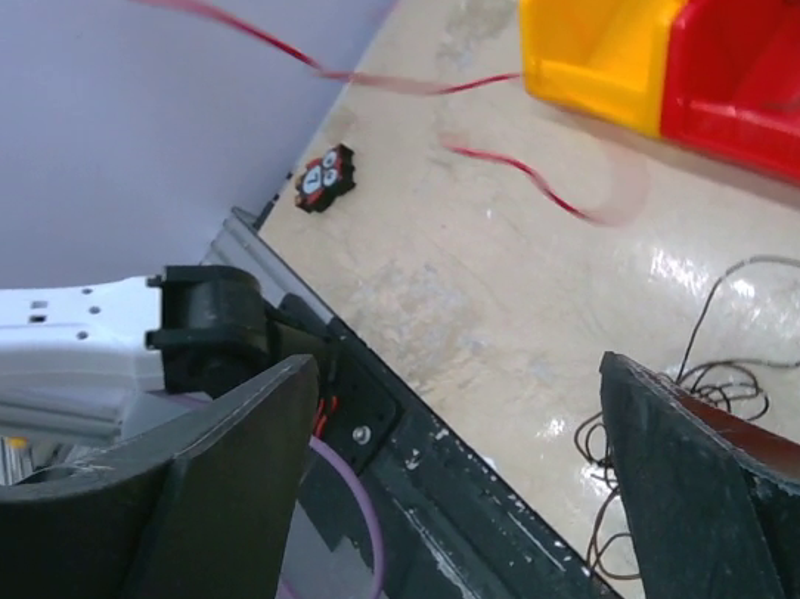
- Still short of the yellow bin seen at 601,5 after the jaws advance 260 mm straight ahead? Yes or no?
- Yes
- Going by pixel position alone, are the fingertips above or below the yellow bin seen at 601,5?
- Below
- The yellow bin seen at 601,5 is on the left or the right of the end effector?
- Right
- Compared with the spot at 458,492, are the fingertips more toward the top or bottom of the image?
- Top
